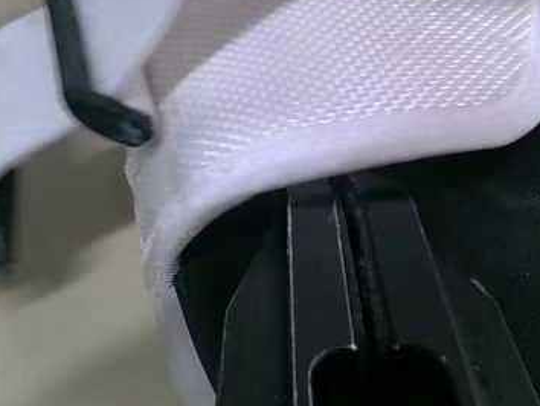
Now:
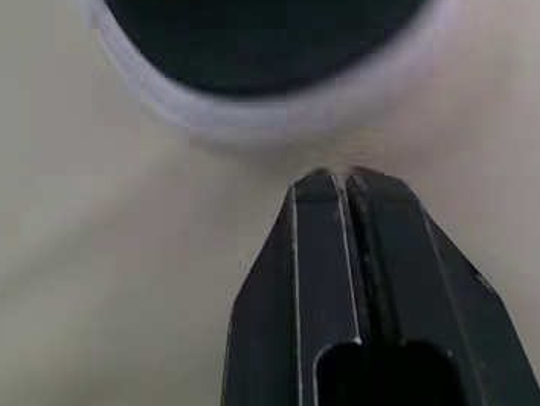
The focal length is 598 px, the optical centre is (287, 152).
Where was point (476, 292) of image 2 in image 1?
on the gripper
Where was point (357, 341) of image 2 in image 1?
on the gripper
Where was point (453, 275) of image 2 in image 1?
on the gripper
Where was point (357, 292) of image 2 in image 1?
on the gripper
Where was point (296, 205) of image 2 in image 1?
on the gripper
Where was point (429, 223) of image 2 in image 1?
on the gripper
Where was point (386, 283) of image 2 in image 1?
on the gripper
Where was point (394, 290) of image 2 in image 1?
on the gripper
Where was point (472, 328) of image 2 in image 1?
on the gripper
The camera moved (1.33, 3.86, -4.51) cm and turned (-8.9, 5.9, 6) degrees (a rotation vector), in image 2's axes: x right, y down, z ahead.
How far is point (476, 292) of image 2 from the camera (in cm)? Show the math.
In image 1: it moves with the camera, so can't triangulate
Estimated depth ≈ 6.8 cm
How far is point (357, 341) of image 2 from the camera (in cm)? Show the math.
In image 1: it moves with the camera, so can't triangulate
Estimated depth ≈ 6.1 cm
